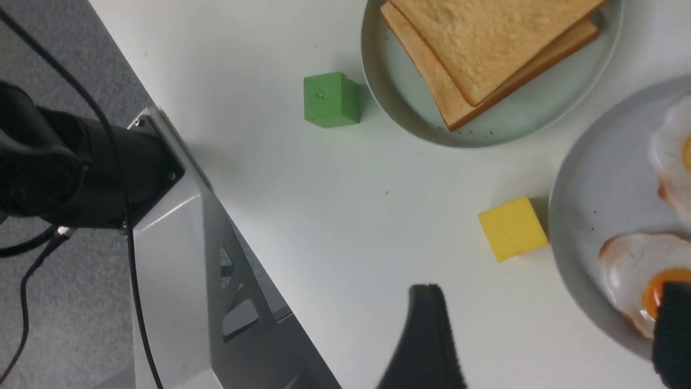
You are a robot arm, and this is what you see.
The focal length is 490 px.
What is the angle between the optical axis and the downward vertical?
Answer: 25 deg
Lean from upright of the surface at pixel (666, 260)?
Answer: 88 deg
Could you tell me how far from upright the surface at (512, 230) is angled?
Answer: 89 deg
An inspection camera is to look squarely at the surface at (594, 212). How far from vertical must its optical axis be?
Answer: 1 deg
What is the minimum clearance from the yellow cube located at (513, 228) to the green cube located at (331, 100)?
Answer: 13.0cm
